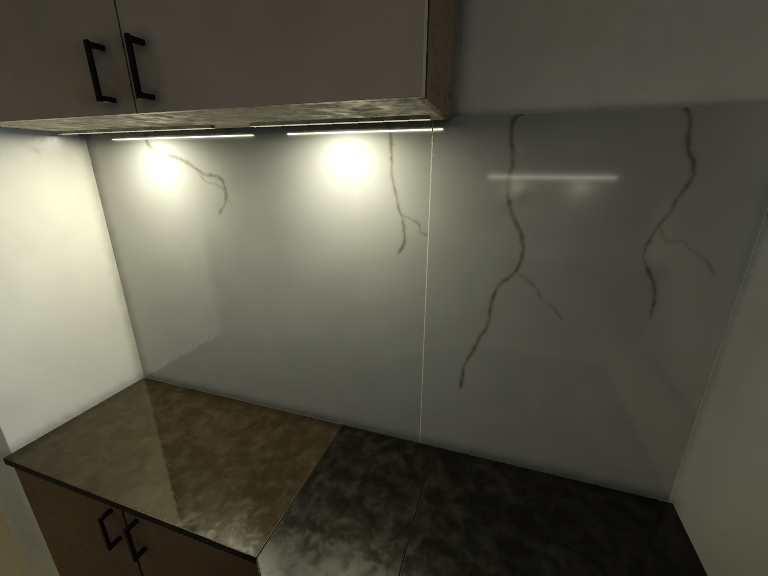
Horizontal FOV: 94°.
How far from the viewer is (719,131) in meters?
0.694

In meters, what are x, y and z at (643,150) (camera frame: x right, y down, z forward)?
(0.540, -0.286, 0.741)

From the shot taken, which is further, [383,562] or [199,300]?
[199,300]

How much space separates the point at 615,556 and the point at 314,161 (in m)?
1.217

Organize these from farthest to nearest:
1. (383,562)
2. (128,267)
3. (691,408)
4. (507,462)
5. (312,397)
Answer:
(128,267), (312,397), (507,462), (691,408), (383,562)

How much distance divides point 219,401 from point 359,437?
0.579 metres

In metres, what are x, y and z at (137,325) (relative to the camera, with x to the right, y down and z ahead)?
(-0.989, 0.150, 1.428)

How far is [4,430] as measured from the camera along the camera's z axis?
1.091 metres

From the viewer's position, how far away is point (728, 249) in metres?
0.746

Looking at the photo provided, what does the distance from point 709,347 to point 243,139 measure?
129.7 centimetres

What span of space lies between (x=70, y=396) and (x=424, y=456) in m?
1.248

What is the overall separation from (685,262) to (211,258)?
4.299ft

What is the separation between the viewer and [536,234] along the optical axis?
2.807 ft

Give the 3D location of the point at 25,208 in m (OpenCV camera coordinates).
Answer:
(-1.092, -0.242, 1.084)

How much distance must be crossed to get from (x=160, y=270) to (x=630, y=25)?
1.494 m

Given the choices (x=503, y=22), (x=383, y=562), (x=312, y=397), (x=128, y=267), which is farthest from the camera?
(x=128, y=267)

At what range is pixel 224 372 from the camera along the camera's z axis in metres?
1.350

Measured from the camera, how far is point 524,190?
83.5 centimetres

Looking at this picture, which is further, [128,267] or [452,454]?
[128,267]

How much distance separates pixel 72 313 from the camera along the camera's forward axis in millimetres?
1234

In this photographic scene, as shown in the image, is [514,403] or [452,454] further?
[452,454]

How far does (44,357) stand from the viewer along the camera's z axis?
117.0 centimetres

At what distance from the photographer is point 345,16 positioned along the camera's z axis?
57.0cm
